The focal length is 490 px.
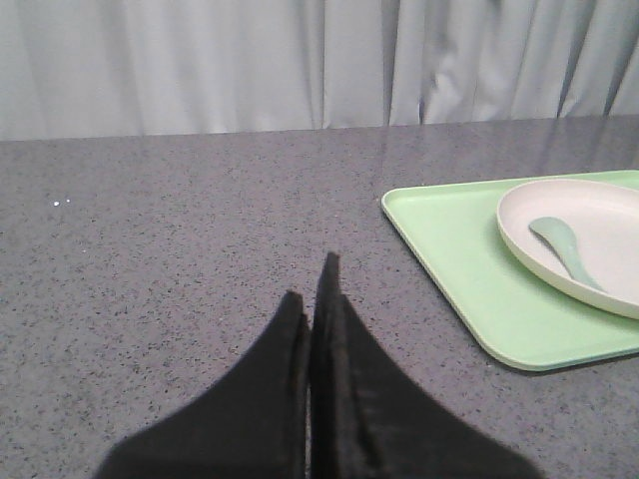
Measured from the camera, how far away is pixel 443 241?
0.486 m

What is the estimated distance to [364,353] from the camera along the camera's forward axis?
88mm

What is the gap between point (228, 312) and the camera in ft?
1.279

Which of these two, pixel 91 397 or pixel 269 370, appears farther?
pixel 91 397

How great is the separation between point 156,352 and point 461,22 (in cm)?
61.9

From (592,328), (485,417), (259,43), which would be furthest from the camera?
(259,43)

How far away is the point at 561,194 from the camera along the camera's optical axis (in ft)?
1.810

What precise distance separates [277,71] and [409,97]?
0.699 ft

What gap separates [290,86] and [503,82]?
34.8 cm

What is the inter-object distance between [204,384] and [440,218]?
30.7 cm

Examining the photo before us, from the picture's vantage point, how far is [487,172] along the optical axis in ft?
2.105

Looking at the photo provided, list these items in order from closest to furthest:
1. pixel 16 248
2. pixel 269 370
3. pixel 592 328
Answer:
pixel 269 370 < pixel 592 328 < pixel 16 248

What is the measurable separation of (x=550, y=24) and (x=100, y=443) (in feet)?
2.631

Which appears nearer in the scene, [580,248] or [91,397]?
[91,397]

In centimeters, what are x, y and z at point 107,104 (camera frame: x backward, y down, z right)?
(-66.3, -15.2, -28.7)

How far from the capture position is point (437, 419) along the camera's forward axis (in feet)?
0.226

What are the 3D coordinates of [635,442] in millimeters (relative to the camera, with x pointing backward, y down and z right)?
(-304, 139, 195)

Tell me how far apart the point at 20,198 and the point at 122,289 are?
0.704ft

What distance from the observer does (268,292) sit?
413 millimetres

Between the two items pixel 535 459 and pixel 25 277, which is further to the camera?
pixel 25 277

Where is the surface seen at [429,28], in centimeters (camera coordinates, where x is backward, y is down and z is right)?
(-72.4, -27.8, 16.1)

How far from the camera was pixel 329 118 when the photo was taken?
0.749m

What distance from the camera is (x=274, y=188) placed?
0.577 m
